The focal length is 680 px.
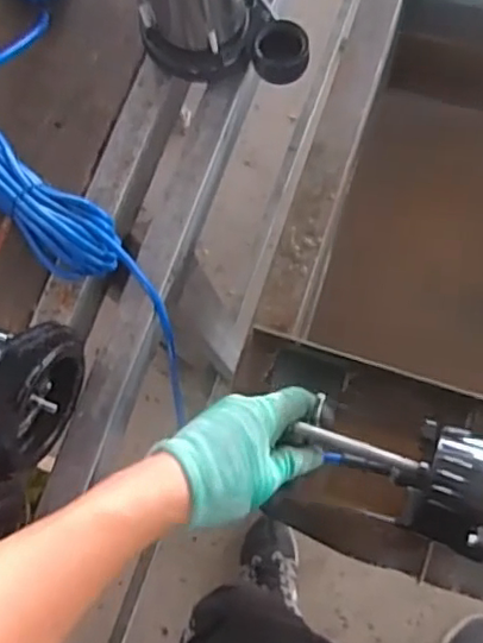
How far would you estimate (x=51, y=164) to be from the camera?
67.3cm

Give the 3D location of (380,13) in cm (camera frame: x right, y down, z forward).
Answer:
(14.3, -31.9, 68.1)

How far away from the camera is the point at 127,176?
0.664 metres

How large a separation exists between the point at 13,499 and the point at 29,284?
0.656ft

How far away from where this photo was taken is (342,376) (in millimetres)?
606

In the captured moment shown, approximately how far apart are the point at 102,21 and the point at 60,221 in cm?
24.7

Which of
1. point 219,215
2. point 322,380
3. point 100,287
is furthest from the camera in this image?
point 219,215

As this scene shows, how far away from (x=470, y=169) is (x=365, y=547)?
0.481 m

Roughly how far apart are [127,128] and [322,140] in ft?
0.634

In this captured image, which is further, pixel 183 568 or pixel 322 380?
pixel 183 568

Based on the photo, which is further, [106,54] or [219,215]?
[219,215]

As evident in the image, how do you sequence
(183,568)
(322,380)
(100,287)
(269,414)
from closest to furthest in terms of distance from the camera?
(269,414), (322,380), (100,287), (183,568)

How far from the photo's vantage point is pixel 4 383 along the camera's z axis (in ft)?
1.657

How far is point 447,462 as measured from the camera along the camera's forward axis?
0.499 metres

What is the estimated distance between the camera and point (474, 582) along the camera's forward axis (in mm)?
565

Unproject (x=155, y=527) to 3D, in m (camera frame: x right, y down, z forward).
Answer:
(-0.054, 0.131, 0.452)

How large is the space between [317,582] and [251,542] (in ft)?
0.500

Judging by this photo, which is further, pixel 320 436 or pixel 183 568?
pixel 183 568

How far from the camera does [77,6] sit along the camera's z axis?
714mm

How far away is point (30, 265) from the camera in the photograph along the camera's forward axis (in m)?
0.661

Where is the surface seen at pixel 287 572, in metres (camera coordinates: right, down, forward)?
(0.085, 0.451, 1.255)

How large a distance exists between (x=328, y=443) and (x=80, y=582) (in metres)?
0.204

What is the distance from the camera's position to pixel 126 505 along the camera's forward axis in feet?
1.447
